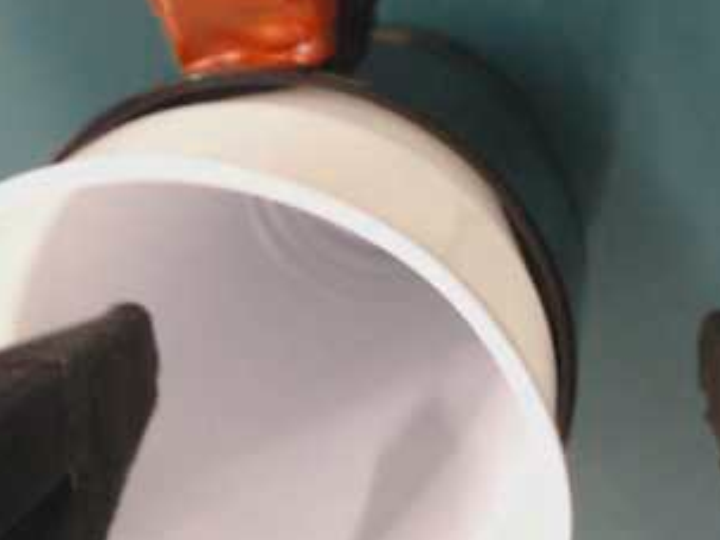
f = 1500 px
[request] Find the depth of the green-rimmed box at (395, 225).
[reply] green-rimmed box not found
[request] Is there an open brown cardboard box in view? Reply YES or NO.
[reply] NO
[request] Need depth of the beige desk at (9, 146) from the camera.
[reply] not found
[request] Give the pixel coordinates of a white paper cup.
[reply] (281, 472)
